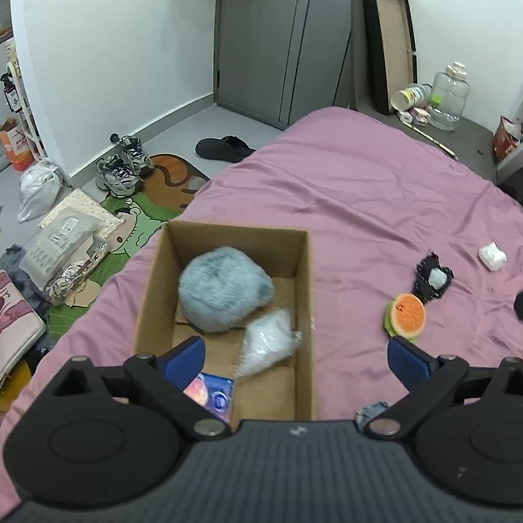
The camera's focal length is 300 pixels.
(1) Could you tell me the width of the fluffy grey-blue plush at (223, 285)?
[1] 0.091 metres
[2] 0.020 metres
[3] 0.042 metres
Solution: [1]
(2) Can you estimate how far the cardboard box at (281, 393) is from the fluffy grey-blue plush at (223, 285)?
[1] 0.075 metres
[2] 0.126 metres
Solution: [2]
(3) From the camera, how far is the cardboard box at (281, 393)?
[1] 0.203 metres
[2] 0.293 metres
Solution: [2]
